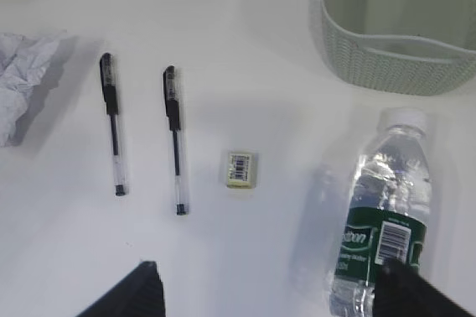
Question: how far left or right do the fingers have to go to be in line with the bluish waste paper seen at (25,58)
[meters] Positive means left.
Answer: +0.221

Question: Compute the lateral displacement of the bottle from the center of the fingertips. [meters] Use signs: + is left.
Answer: -0.098

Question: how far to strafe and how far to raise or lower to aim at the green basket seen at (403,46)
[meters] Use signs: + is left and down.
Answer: [-0.105, -0.040]

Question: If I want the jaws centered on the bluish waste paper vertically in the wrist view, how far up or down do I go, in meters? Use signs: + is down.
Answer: -0.020

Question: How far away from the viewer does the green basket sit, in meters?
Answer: 0.303

